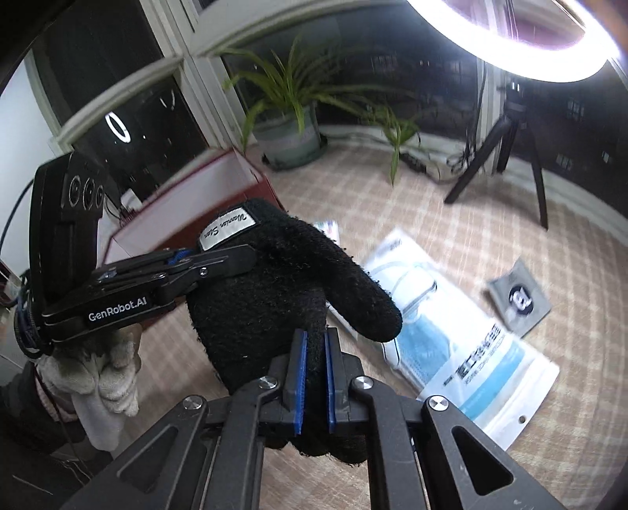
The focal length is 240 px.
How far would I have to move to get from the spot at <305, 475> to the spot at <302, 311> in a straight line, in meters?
0.162 meters
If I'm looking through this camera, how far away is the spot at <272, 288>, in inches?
5.8 inches
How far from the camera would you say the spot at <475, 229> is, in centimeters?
26.7 centimeters
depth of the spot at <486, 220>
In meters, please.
0.270 meters
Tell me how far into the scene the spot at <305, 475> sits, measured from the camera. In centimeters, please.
16.1 centimeters
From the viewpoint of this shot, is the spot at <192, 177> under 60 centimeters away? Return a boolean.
true
